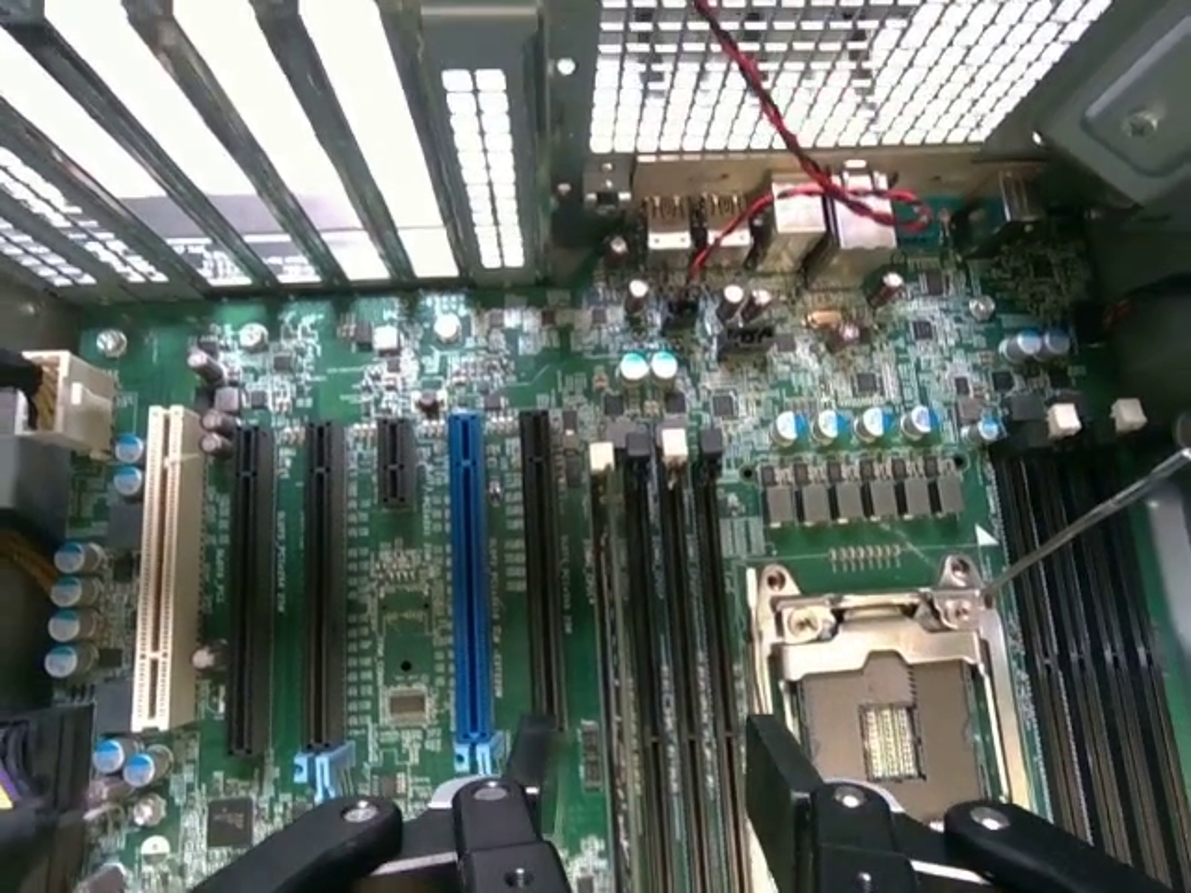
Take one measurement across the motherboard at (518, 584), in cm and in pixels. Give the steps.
Real size ≈ 26.3 cm
Opposite edges: (101, 611), (1006, 554)
Size in pixels = √((1006 - 101)² + (611 - 554)²) = 907 px
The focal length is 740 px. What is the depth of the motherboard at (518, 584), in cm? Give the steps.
Distance = focal length · real size / size in pixels = 740 · 26.3 / 907 = 21.5 cm
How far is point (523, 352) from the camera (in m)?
0.225
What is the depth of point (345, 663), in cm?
20.4
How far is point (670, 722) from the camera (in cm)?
20.3
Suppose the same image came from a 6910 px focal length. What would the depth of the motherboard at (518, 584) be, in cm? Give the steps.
Distance = focal length · real size / size in pixels = 6910 · 26.3 / 907 = 200.4 cm
